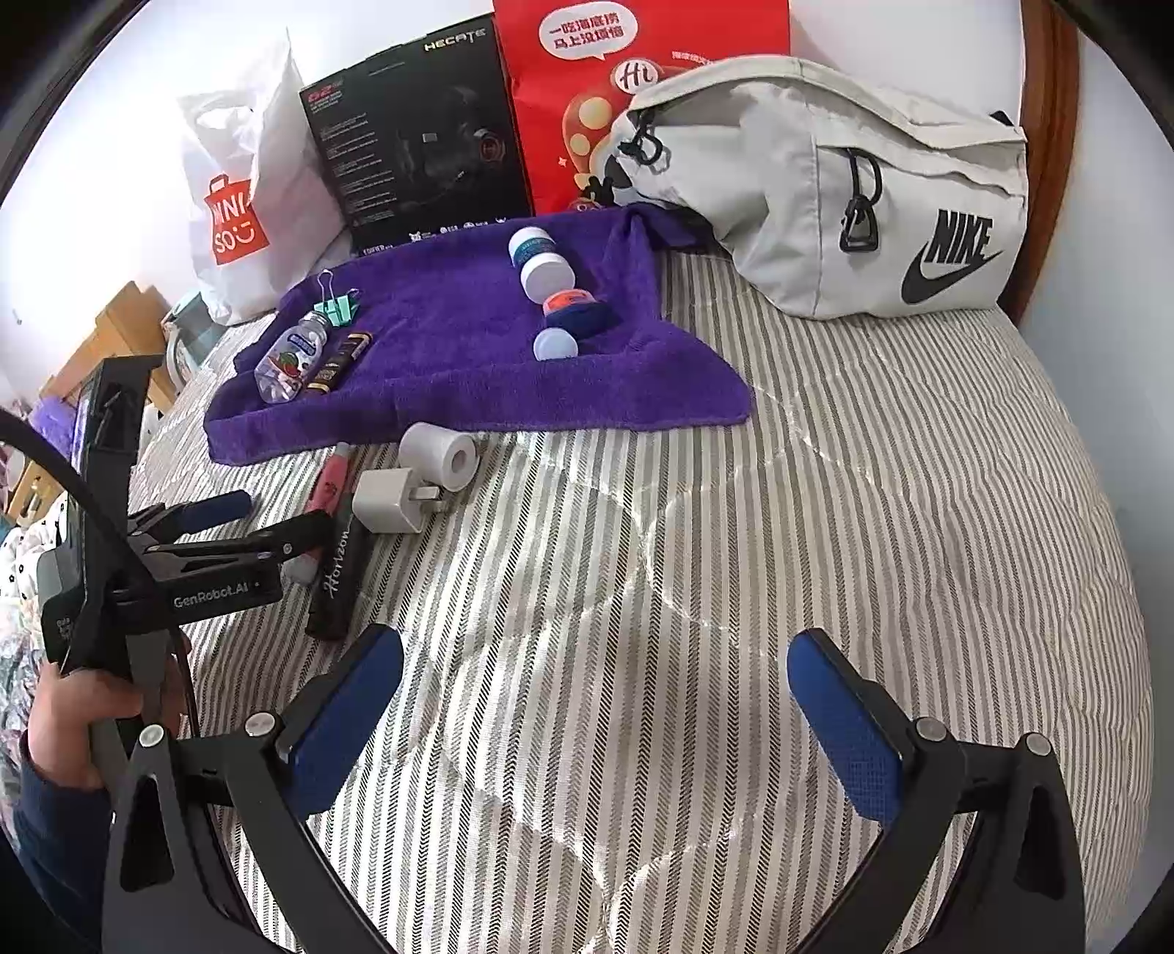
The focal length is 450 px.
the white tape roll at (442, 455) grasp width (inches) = 1.1
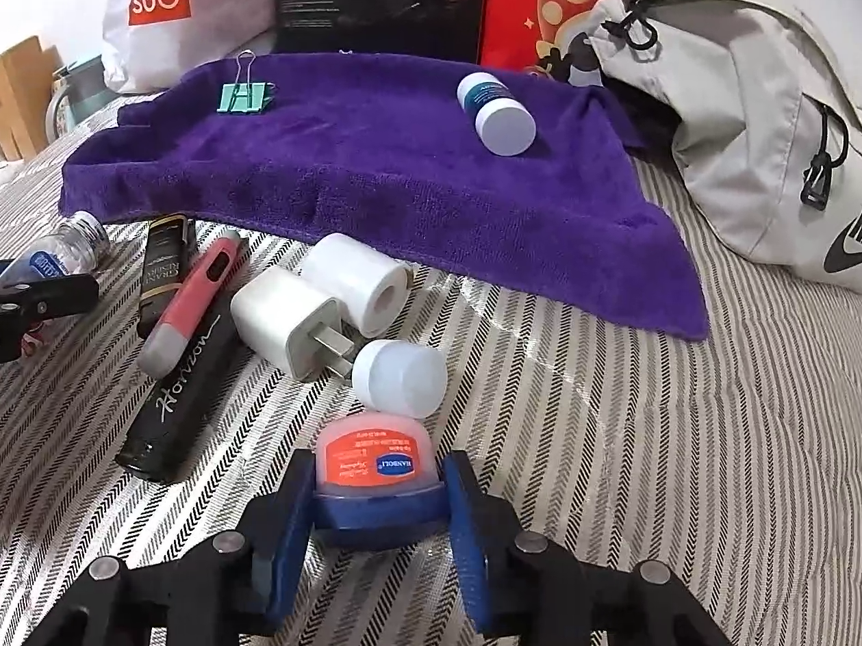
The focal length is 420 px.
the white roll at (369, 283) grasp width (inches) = 0.9
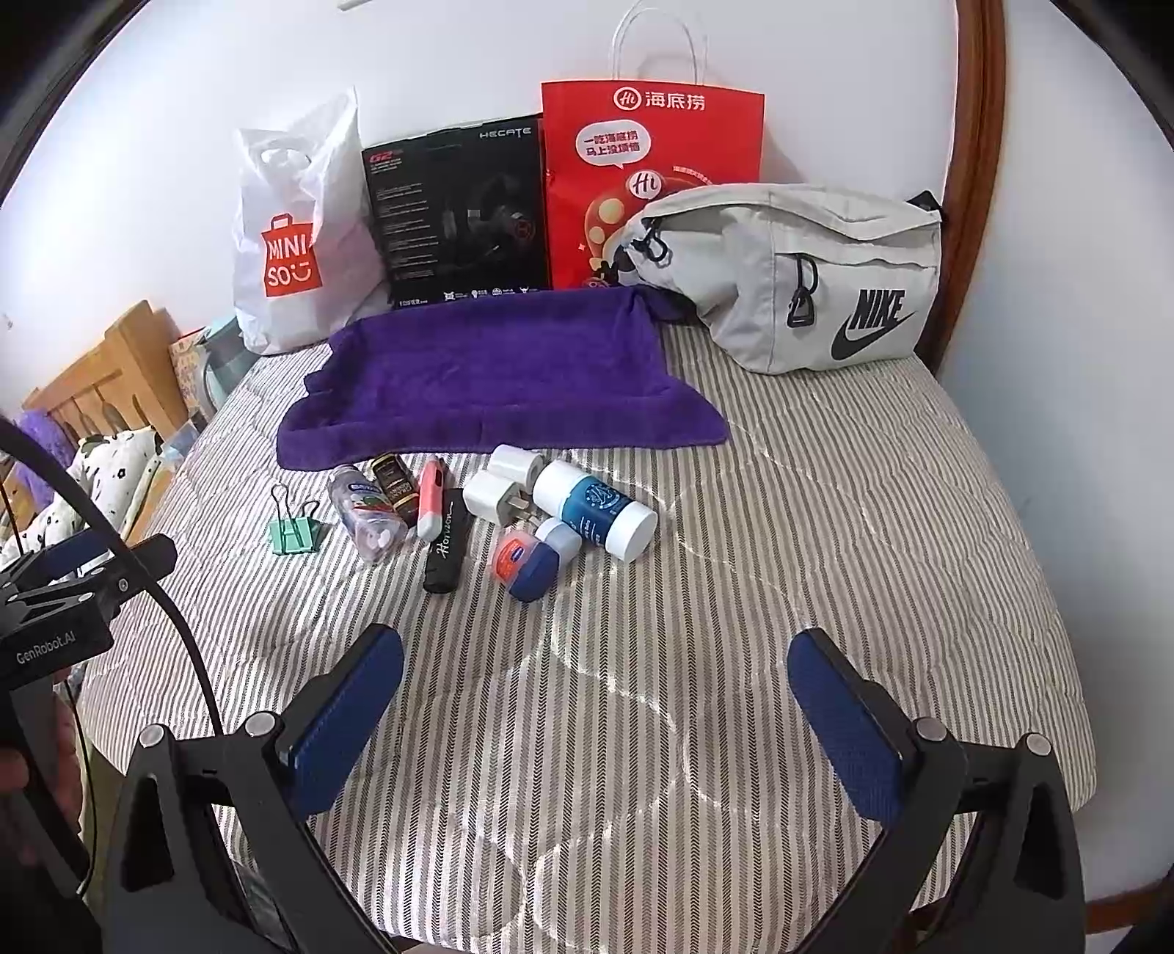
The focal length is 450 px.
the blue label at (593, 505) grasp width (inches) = 1.3
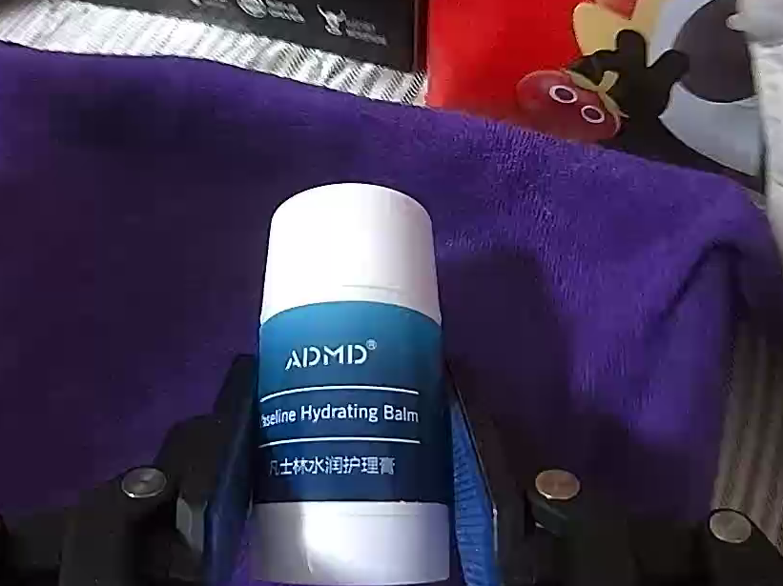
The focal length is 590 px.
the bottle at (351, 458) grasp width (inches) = 1.2
